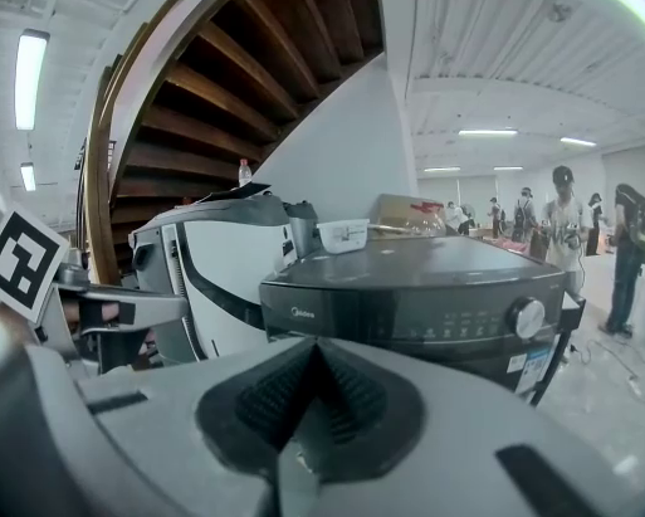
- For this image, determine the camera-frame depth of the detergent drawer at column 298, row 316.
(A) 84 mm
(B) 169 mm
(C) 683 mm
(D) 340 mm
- (D)
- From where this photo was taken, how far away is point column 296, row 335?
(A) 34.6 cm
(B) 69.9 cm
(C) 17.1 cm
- (A)
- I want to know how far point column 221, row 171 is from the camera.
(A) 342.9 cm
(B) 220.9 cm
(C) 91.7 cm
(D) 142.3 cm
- (D)
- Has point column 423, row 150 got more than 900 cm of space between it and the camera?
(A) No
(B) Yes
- (A)
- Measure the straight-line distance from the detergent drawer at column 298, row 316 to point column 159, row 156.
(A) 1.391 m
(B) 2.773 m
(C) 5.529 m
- (A)
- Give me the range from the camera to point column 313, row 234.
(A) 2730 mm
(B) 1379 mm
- (B)
